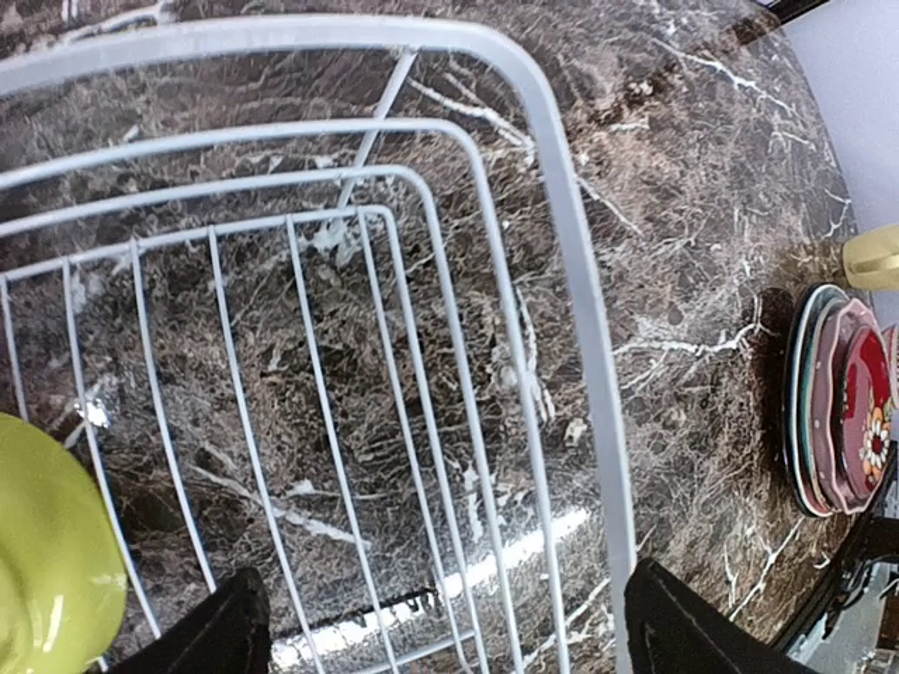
**Must the end effector translate rightward to align with the lime-green bowl at (63,582)? Write 1 for yes and 0 for no.**
0

**For the next grasp on the dish rack at (408,38), shift left or shift right?**
Left

**How far in the gripper's pointing direction does the dish rack at (408,38) lie beyond the fingertips in m?**
Approximately 0.063 m

